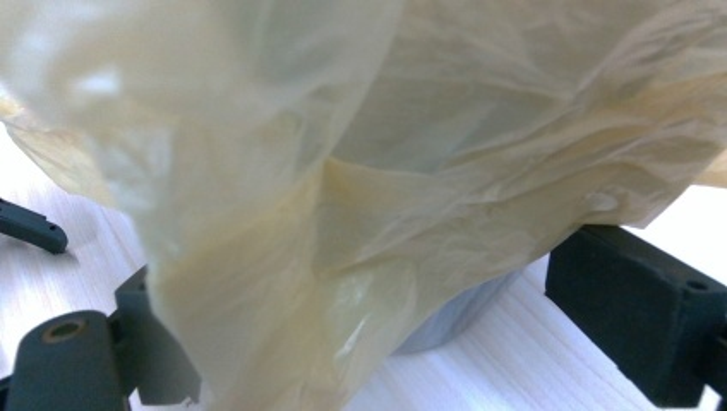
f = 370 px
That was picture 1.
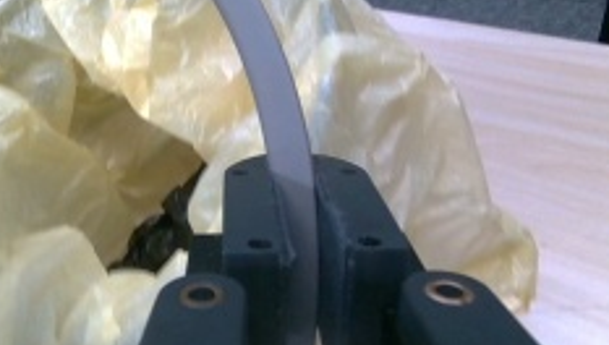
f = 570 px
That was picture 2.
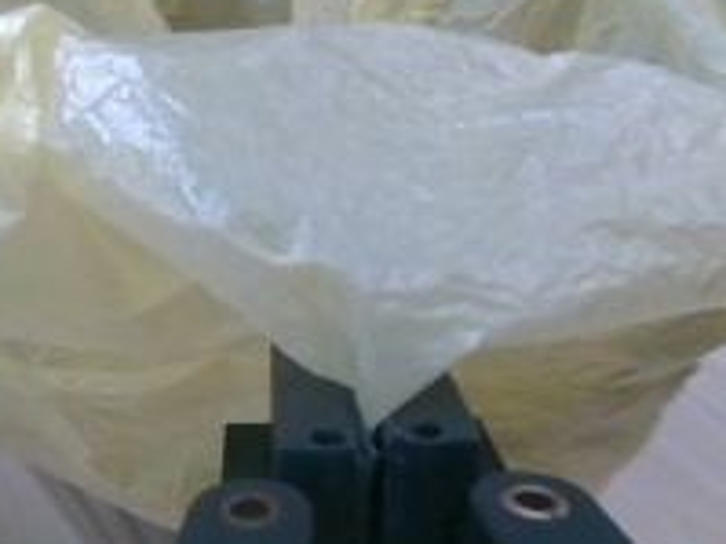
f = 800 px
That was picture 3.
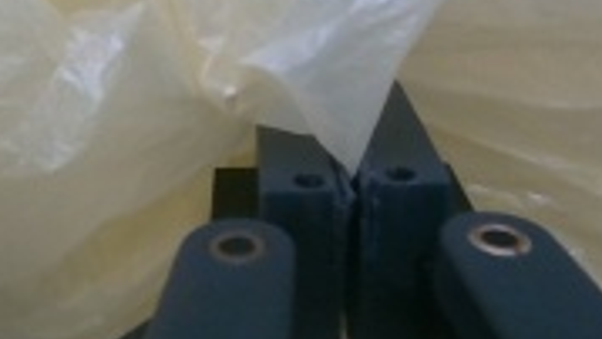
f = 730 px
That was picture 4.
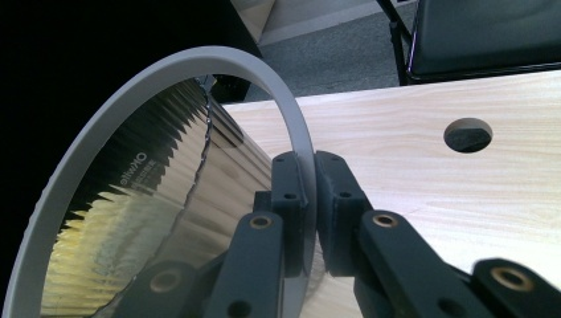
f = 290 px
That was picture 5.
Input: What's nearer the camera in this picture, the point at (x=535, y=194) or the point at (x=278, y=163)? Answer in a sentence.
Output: Measured from the camera, the closer of the point at (x=535, y=194) and the point at (x=278, y=163) is the point at (x=278, y=163).
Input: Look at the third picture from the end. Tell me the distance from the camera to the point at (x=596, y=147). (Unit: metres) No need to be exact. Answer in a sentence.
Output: The distance from the camera to the point at (x=596, y=147) comes out to 0.13 m.
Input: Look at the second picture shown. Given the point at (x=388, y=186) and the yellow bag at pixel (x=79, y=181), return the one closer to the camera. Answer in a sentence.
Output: Checking the point at (x=388, y=186) against the yellow bag at pixel (x=79, y=181), the one with less depth is the point at (x=388, y=186).
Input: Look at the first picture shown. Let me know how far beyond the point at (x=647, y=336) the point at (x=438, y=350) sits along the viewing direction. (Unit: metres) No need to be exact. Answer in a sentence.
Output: The distance from the camera to the point at (x=438, y=350) exceeds that to the point at (x=647, y=336) by 0.13 m.
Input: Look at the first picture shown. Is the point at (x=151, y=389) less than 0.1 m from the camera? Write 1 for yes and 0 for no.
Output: 1
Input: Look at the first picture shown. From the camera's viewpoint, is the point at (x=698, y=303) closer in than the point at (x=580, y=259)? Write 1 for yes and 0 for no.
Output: 1
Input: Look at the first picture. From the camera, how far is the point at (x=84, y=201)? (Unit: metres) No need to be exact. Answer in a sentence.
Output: The distance from the camera to the point at (x=84, y=201) comes out to 0.27 m.
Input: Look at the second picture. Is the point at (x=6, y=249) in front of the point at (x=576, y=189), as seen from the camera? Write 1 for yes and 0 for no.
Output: 1
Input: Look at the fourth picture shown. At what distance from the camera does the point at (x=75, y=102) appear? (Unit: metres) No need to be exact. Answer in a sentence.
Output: The point at (x=75, y=102) has a depth from the camera of 0.09 m.
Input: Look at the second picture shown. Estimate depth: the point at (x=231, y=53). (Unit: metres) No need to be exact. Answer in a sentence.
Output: Along the camera's viewing axis, the point at (x=231, y=53) is 0.25 m out.
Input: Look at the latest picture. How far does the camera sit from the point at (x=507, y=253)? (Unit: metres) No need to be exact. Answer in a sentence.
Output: The point at (x=507, y=253) is at a depth of 0.28 m.
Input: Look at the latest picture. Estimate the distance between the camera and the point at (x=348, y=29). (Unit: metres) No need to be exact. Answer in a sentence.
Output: The z-distance from the camera to the point at (x=348, y=29) is 1.54 m.
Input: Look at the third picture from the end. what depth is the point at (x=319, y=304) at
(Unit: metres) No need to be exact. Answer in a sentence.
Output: Along the camera's viewing axis, the point at (x=319, y=304) is 0.10 m out.
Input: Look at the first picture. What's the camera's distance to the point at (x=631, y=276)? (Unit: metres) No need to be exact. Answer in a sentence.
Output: The point at (x=631, y=276) has a depth from the camera of 0.07 m.
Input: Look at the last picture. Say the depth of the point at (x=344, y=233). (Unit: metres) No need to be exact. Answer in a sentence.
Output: The point at (x=344, y=233) is at a depth of 0.08 m.
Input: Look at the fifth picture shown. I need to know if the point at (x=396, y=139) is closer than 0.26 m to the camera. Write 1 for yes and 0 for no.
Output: 0
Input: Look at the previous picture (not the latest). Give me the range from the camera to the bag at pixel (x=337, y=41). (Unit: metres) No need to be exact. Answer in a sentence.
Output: In camera coordinates, the bag at pixel (x=337, y=41) has a depth of 0.09 m.
